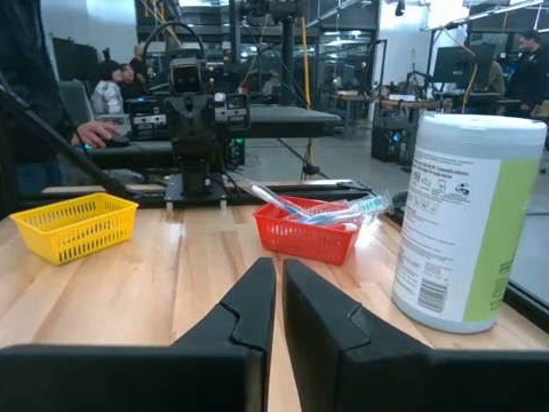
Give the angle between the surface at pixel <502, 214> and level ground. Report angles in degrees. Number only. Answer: 90
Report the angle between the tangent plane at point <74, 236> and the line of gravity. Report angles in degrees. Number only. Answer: 6
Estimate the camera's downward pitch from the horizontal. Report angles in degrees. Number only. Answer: 20
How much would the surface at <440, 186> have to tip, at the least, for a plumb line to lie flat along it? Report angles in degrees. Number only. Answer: 2
